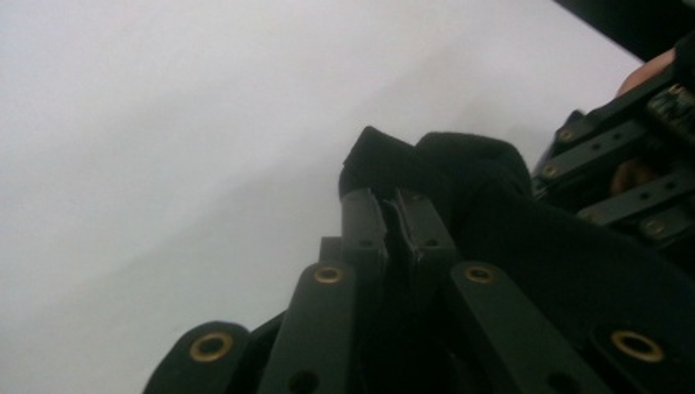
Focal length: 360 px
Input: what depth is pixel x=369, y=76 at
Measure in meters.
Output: 0.245
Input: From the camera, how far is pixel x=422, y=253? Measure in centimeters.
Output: 7.7
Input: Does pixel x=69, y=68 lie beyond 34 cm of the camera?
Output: no
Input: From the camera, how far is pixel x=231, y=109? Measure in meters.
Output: 0.197
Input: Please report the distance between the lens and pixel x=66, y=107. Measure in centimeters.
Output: 16.9
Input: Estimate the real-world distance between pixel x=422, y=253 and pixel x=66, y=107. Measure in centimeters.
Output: 18.5
